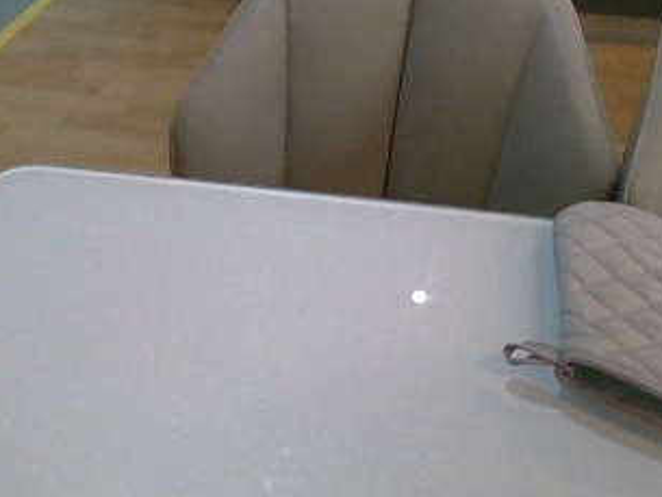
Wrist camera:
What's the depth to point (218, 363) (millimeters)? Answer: About 630 mm from the camera.
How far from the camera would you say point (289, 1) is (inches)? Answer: 34.4 in or so.
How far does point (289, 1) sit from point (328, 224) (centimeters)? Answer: Somewhere around 24.1 cm.
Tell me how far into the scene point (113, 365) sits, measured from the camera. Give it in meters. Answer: It's 0.619 m away.
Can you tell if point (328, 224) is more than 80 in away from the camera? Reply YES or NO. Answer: NO
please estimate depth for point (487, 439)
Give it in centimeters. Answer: Point (487, 439) sits about 58.7 cm away.
